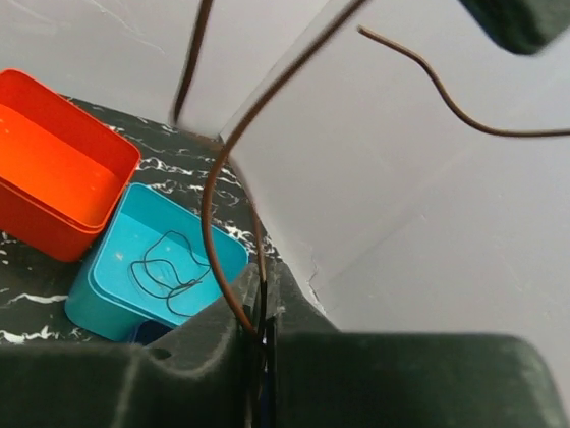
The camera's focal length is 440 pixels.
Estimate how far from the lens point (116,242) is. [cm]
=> 53.5cm.
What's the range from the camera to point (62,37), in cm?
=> 63.1cm.
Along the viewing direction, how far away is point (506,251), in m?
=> 0.598m.
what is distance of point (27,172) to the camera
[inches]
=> 20.1in.
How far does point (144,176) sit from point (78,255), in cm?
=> 21.5cm.
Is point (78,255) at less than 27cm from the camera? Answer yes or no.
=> No.
